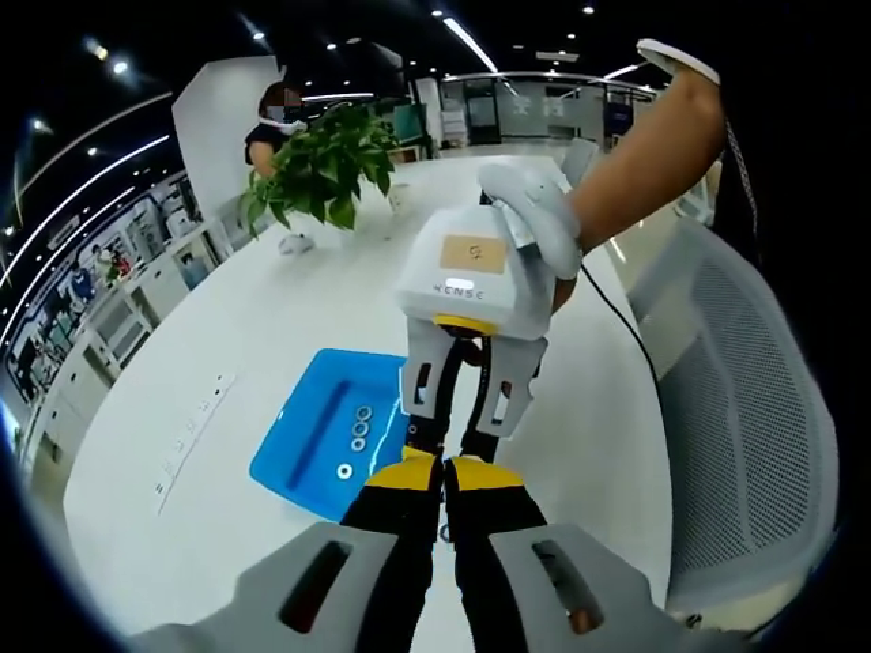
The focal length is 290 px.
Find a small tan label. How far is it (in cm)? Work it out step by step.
Location: (464, 252)
Edge pixels: (442, 250), (505, 257)
Size in pixels = √((505 - 442)² + (257 - 250)²) = 63 px
Real size ≈ 2.5 cm
Distance = focal length · real size / size in pixels = 290 · 2.5 / 63 = 11.5 cm
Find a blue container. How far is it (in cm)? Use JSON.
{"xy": [301, 455], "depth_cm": 25.6}
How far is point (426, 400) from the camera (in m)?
0.176
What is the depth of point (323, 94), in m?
3.761
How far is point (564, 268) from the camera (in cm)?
10.6
